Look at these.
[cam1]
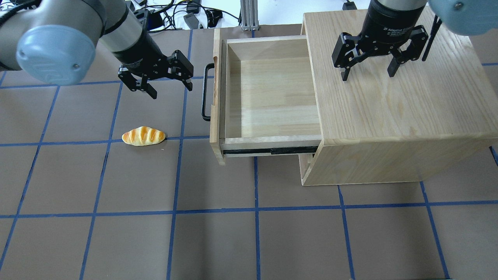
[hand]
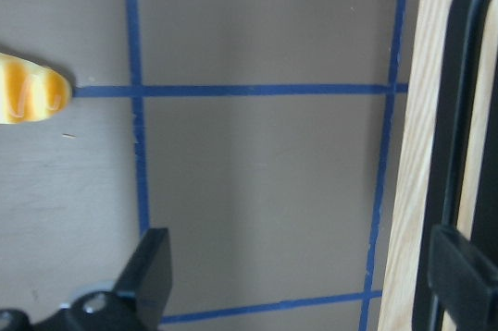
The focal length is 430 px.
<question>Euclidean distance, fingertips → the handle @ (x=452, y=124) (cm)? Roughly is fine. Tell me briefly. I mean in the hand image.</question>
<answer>About 7 cm.</answer>
